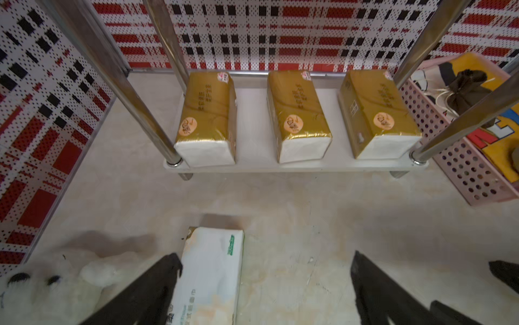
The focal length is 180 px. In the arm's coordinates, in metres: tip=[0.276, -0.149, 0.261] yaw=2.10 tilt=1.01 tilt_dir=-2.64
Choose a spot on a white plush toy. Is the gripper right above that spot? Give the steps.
White plush toy: pixel (51, 290)
Where the gripper would land: (255, 273)
Offset right in the image: about -0.263 m
Offset up in the image: about -0.019 m
Image right, in the arm's axes = (cos(yaw), sin(yaw)) = (cos(2.10), sin(2.10)) = (-0.505, 0.863)
Image up, in the arm's axes = (-sin(yaw), cos(yaw)) = (-0.863, -0.505)
Move = offset right * image right + offset up * image up = -0.263 * (-0.505, 0.863) + (-0.019) * (-0.863, -0.505) = (0.149, -0.217) m
New position = tip + move = (0.276, -0.149) + (0.149, -0.217) = (0.425, -0.366) m
Length of the move = sqrt(0.149^2 + (-0.217)^2) = 0.263 m
Lined up (within 0.02 m)? 0.263 >= 0.02, so no
